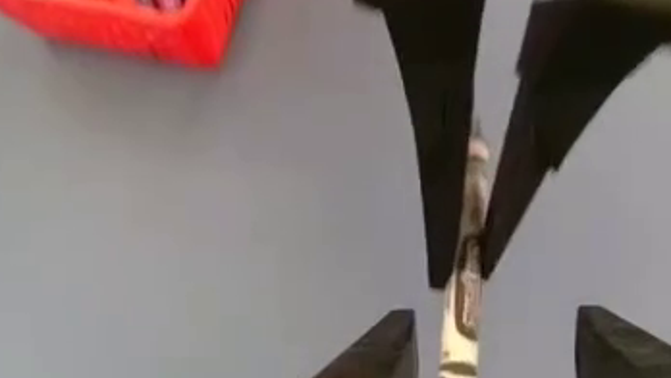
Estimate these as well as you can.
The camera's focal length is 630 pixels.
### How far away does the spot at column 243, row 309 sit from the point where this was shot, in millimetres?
259

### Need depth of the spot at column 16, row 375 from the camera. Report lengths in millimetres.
263

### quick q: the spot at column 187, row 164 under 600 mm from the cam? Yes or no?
Yes

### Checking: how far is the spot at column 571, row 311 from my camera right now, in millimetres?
239

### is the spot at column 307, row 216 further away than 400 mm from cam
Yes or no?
No

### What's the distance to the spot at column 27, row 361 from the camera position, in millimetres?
264

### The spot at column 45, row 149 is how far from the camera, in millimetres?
299

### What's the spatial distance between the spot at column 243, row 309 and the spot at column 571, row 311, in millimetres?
133

